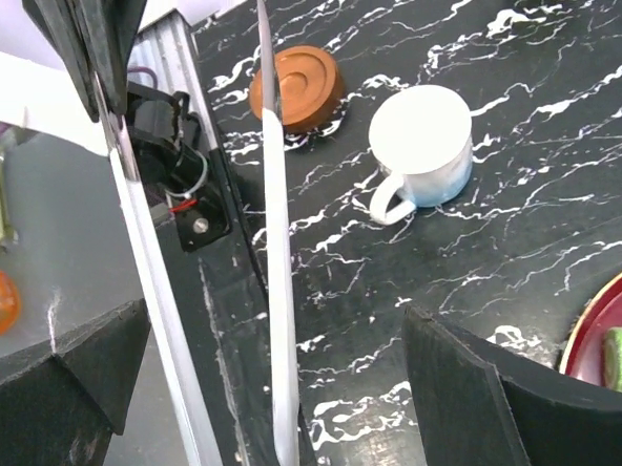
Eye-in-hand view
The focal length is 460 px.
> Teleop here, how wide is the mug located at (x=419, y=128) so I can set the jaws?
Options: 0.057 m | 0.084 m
0.084 m
